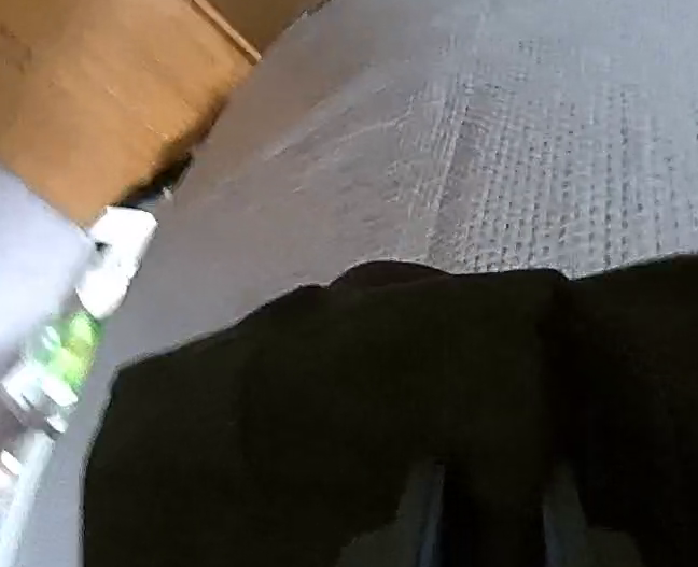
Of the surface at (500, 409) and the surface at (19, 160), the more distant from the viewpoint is the surface at (19, 160).
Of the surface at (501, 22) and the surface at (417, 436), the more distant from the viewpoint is the surface at (501, 22).
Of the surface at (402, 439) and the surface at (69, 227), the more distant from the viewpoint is the surface at (69, 227).
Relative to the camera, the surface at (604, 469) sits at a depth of 4.3 inches.
